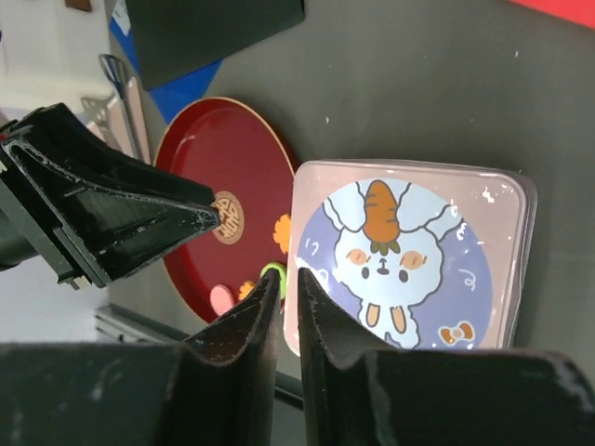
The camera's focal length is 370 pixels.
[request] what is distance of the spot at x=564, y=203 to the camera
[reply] 9.9 inches
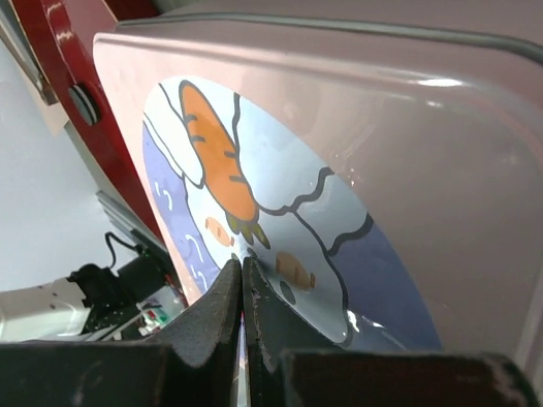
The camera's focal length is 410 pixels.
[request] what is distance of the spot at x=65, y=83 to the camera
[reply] 16.2 inches
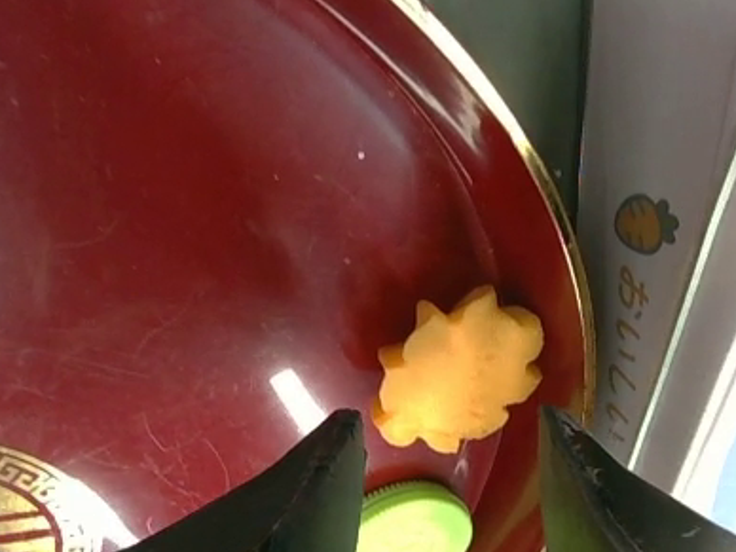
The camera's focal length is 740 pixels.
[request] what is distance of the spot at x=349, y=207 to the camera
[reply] 6.1 inches
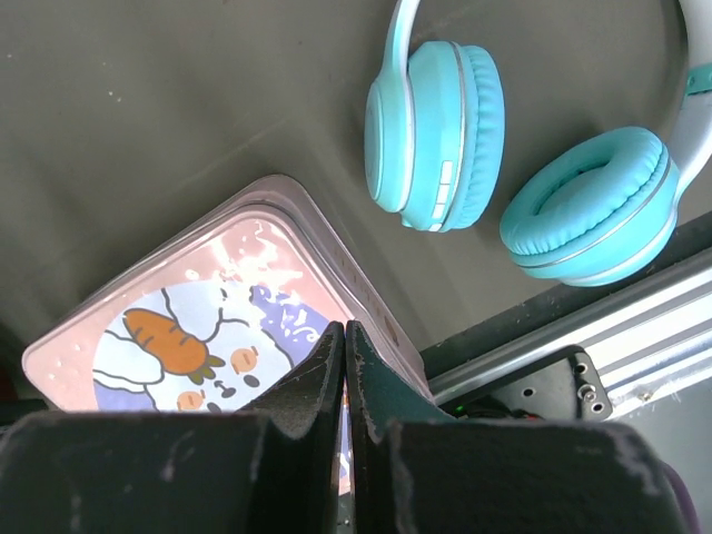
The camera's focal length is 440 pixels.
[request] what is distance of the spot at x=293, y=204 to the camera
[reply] 8.8 inches
